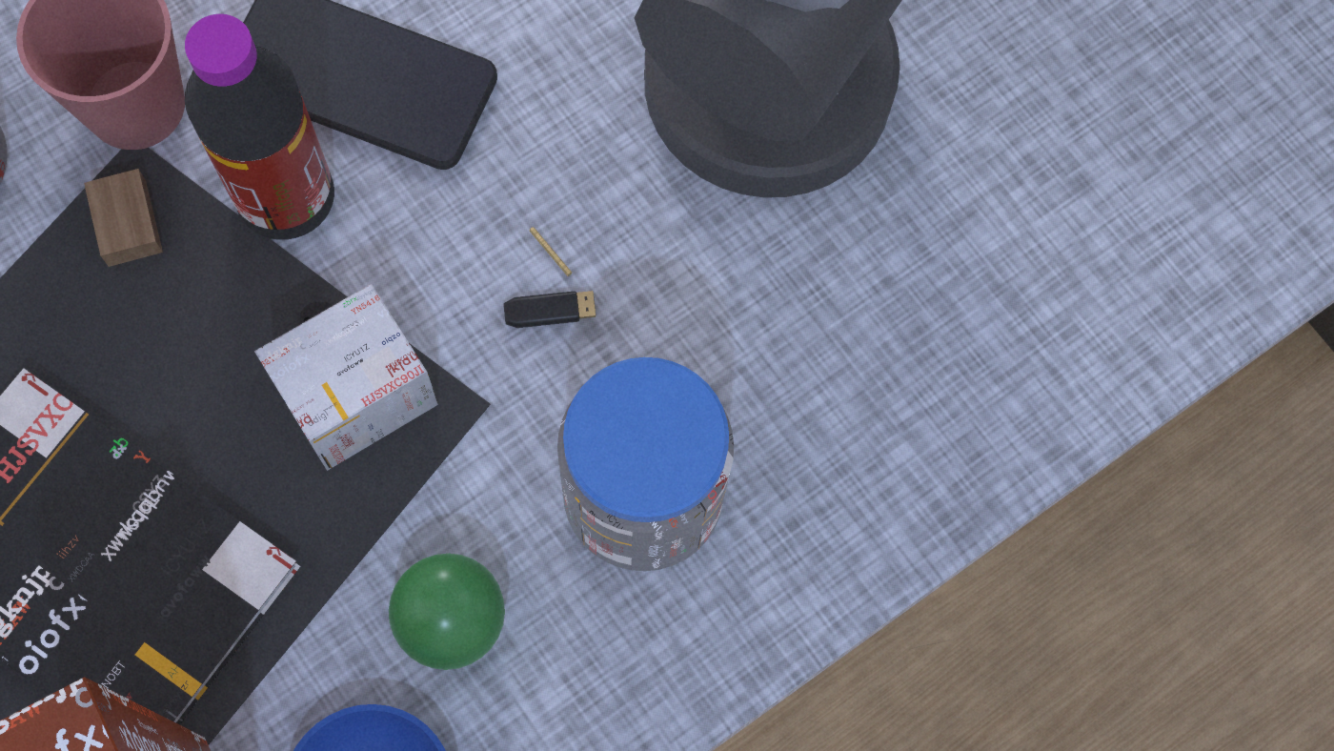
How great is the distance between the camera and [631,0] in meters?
1.027

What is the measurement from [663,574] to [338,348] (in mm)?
200

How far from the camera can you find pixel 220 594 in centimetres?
90.4

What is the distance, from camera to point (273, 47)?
100.3cm

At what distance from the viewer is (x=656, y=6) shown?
875 millimetres

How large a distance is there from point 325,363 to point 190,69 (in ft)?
0.725

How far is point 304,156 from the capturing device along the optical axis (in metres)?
0.909

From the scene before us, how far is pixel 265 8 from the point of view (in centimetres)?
101.0

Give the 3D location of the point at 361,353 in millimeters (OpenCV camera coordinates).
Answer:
(-151, -11, 897)

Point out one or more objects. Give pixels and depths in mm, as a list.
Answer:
- box (349, 376): 893 mm
- block (123, 217): 961 mm

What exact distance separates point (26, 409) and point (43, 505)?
5.2 cm

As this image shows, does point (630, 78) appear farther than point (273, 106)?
Yes

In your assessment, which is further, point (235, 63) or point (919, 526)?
point (919, 526)

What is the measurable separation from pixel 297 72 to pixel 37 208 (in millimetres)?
158

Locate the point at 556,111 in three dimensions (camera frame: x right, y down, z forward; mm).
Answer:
(-61, -146, 1005)

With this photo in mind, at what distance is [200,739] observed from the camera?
34.71 inches

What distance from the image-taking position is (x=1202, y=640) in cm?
153.2

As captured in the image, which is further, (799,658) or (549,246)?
(549,246)
